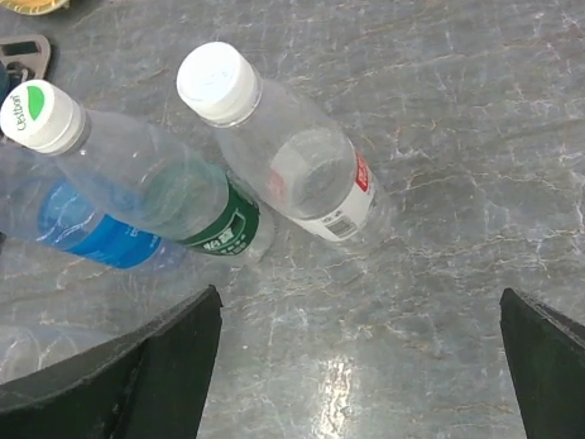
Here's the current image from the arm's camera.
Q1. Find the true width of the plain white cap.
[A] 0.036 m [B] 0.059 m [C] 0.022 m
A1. A

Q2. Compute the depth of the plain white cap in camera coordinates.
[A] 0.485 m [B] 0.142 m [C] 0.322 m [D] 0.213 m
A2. D

